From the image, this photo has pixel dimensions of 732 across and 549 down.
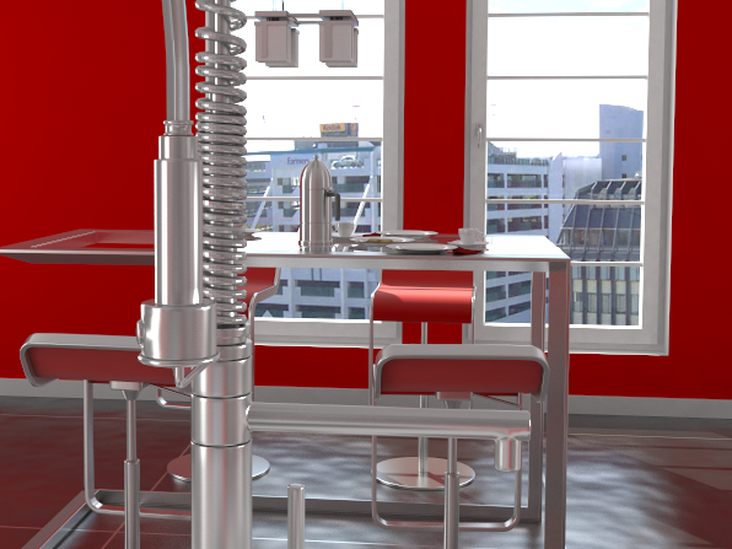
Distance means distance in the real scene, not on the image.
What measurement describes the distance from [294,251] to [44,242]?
84cm

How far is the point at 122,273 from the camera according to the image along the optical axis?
5.57 metres

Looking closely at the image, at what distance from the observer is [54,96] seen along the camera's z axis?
18.0 ft

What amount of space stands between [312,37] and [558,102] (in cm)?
128

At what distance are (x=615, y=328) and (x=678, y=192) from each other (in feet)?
2.45

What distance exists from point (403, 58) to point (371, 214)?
81 centimetres

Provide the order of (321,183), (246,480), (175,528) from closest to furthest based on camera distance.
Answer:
(246,480) < (321,183) < (175,528)

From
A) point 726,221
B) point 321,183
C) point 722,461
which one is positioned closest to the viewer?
point 321,183

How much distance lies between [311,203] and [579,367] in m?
2.45

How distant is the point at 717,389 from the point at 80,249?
3447 millimetres

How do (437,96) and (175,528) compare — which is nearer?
(175,528)

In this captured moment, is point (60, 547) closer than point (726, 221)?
Yes

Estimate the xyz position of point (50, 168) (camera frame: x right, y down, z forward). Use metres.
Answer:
(-1.63, -0.54, 5.53)

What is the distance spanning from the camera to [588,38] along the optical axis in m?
5.39

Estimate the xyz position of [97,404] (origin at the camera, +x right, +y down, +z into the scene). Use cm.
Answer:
(-136, 66, 551)

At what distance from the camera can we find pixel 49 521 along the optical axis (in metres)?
3.81

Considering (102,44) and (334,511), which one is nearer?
(334,511)

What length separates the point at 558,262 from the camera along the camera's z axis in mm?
3101

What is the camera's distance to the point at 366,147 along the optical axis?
553cm

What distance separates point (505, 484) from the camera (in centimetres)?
432

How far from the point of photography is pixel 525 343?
560cm

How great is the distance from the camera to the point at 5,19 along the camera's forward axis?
5.46 meters

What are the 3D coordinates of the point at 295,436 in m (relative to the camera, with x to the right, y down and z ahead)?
(-0.32, 0.73, 4.97)
